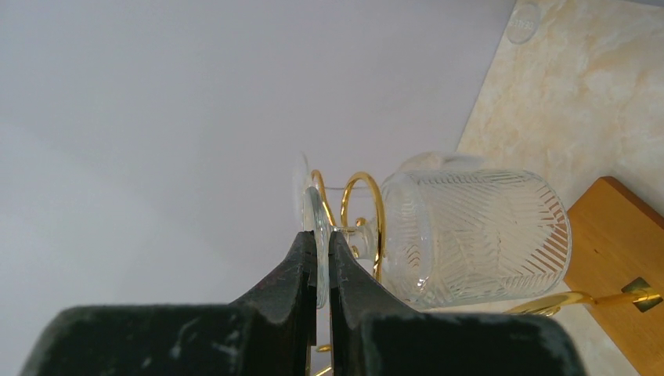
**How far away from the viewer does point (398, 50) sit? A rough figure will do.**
0.48 m

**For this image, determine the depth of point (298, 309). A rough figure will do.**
0.07 m

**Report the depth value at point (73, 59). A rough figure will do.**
0.38 m

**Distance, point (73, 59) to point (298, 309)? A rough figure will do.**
0.46 m

